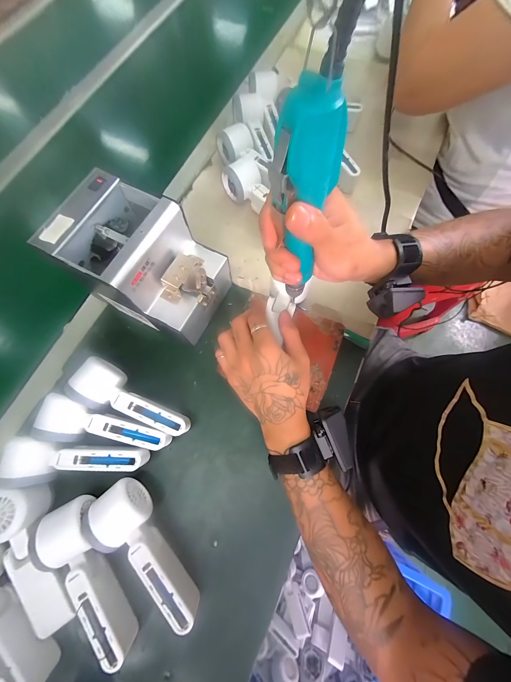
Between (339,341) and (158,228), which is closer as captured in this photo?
(158,228)

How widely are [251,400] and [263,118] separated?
1.705 ft

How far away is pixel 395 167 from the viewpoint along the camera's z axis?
464 mm

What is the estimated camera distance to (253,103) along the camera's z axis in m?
0.482

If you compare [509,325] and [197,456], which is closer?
[197,456]

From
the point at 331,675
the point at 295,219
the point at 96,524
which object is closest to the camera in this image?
the point at 295,219

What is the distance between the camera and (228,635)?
0.948 feet

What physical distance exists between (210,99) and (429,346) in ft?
4.841

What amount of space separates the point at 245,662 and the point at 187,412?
0.936ft

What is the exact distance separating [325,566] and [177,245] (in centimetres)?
41.0

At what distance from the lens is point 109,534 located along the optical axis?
0.274 meters

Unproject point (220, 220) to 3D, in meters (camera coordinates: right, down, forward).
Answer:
(-0.064, -0.218, 0.454)

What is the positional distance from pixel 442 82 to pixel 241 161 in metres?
0.330

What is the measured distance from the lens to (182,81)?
104.8 centimetres

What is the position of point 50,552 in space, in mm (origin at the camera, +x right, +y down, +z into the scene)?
(-224, 231, 273)

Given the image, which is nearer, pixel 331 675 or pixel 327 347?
pixel 327 347

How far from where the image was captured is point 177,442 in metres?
0.349

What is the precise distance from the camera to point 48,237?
0.272 metres

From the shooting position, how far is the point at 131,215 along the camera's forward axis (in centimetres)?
33.3

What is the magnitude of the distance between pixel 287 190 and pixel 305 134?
1.37 inches

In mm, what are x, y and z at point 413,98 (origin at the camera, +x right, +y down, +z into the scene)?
(268, -411, 425)

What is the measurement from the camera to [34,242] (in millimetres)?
272

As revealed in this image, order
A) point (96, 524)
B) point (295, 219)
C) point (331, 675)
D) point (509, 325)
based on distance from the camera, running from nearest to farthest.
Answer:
point (295, 219)
point (96, 524)
point (331, 675)
point (509, 325)
